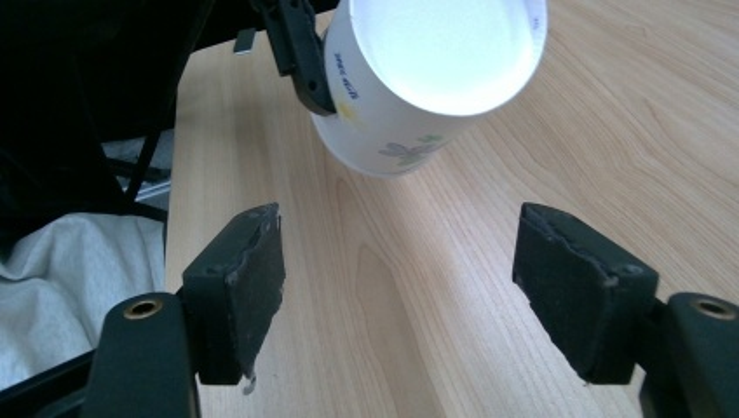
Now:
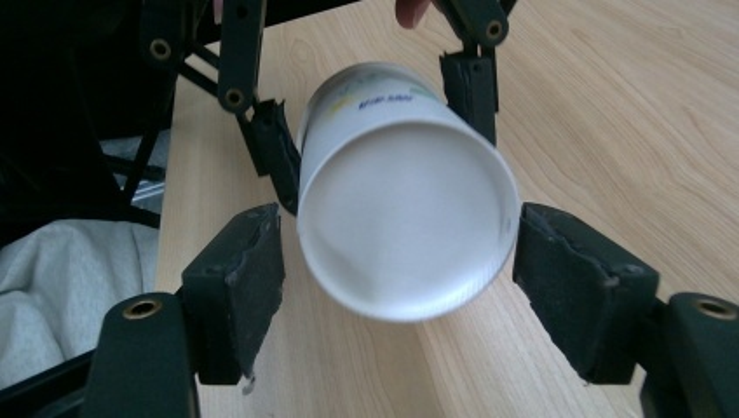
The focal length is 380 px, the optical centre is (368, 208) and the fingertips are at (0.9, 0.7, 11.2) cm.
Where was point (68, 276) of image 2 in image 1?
[84, 261]
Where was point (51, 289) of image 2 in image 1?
[68, 275]
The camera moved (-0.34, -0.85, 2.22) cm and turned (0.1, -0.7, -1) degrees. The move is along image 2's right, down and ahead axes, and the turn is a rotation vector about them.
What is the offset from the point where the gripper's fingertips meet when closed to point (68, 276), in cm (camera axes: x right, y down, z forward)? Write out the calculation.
Same point in image 1: (84, 261)
Lens distortion: small
Without the rotation = (84, 261) rotated by (-0.1, 0.7, 1) degrees = (90, 256)
Parallax in x = 90 − 68 = 22 px
Pixels from centre = 90 − 368 = -278 px
Depth = (focal length × move right − pixels from centre × move ahead) / parallax = (380 × (-0.34) − (-278) × 2.22) / 22 = (-129.2 − (-617.16)) / 22 = 487.96 / 22 = 22.2 cm
Right of the camera ≈ -17.7 cm
Down from the camera ≈ 4.0 cm
Offset = (right, down, depth) − fingertips = (-17.7, 4.0, 22.2) − (0.9, 0.7, 11.2) = (-18.6, 3.3, 11.0) cm
If I closed now, would that point be between the fingertips? no
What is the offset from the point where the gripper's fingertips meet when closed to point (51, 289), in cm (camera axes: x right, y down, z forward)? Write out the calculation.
Same point in image 1: (68, 275)
Lens distortion: small
Without the rotation = (68, 275) rotated by (-0.1, 0.7, 1) degrees = (74, 270)
Parallax in x = 74 − 51 = 23 px
Pixels from centre = 74 − 368 = -294 px
Depth = (focal length × move right − pixels from centre × move ahead) / parallax = (380 × (-0.34) − (-294) × 2.22) / 23 = (-129.2 − (-652.68)) / 23 = 523.48 / 23 = 22.8 cm
Right of the camera ≈ -19.3 cm
Down from the camera ≈ 4.9 cm
Offset = (right, down, depth) − fingertips = (-19.3, 4.9, 22.8) − (0.9, 0.7, 11.2) = (-20.2, 4.2, 11.6) cm
If I closed now, would that point be between the fingertips? no
